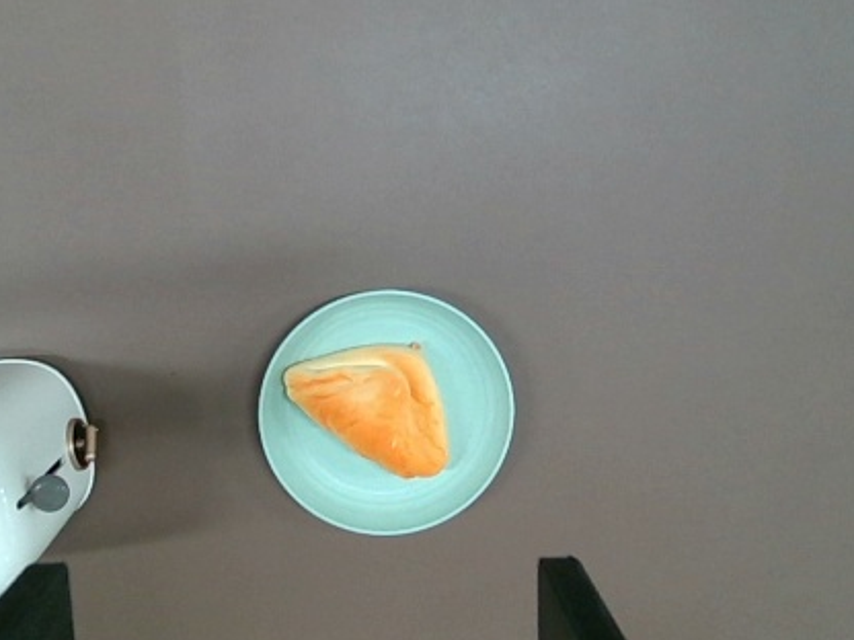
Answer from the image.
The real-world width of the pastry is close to 9.8 centimeters.
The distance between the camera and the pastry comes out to 59.2 centimeters.
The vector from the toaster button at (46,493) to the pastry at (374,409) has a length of 23.3 centimeters.
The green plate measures 20.2 centimeters across.
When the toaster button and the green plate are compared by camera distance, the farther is the green plate.
